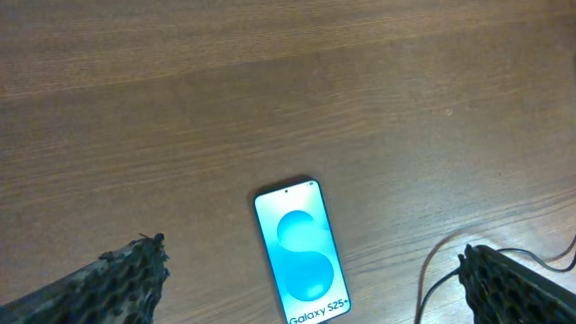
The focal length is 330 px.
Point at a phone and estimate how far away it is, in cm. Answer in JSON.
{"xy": [289, 207], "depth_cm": 35.0}
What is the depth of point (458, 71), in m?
0.420
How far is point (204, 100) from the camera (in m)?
0.340
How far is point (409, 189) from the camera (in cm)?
39.7
